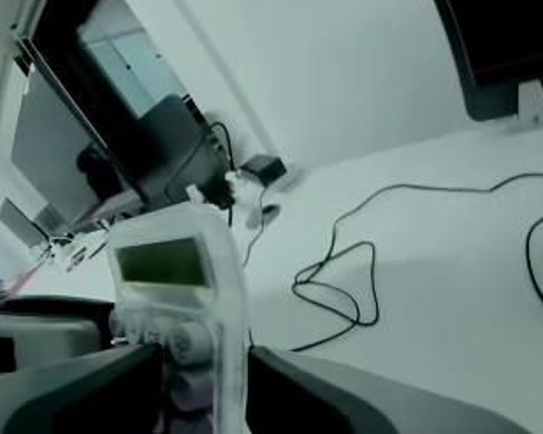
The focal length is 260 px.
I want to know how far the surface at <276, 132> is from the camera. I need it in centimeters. It's 56.3 cm away.
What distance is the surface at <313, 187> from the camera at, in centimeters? Roughly 45.6 cm from the viewpoint.
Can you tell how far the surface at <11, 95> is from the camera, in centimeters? Its depth is about 93.5 cm.
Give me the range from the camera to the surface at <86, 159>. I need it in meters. Estimated at 0.473 m.
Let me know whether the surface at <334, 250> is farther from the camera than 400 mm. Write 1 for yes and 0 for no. 0
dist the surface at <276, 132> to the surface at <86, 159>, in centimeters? Best guess: 41.7 cm.
